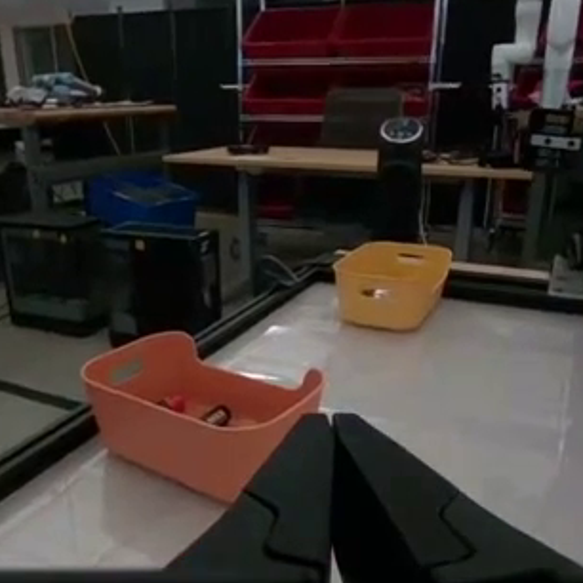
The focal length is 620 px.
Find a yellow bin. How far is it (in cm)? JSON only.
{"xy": [402, 261], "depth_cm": 75.1}
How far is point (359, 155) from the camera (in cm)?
325.1
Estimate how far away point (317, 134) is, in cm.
382.5
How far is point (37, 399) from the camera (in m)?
2.331
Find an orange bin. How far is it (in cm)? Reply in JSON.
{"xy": [206, 456], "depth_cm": 35.6}
